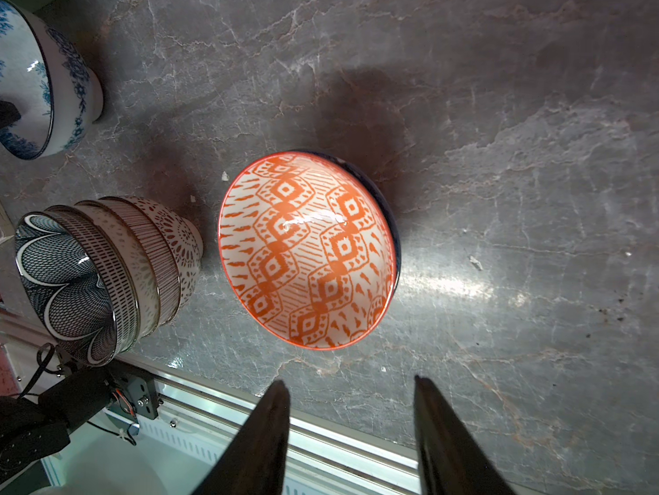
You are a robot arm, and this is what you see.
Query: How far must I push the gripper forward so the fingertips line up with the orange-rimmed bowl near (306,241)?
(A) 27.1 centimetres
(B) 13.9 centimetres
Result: (B) 13.9 centimetres
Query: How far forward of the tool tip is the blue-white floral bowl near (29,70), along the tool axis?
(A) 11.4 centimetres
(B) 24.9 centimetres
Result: (B) 24.9 centimetres
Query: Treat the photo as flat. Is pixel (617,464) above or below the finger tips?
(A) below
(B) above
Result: (A) below
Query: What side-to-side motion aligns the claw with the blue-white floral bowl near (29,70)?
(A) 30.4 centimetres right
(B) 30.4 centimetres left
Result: (B) 30.4 centimetres left
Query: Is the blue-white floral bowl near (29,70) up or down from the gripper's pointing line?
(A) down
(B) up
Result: (B) up
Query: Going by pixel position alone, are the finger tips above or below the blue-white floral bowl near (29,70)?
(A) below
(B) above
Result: (A) below
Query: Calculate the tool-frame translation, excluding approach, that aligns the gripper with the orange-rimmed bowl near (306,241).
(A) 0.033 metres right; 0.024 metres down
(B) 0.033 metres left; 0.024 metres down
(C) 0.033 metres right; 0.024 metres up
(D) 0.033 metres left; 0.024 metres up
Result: (B) 0.033 metres left; 0.024 metres down
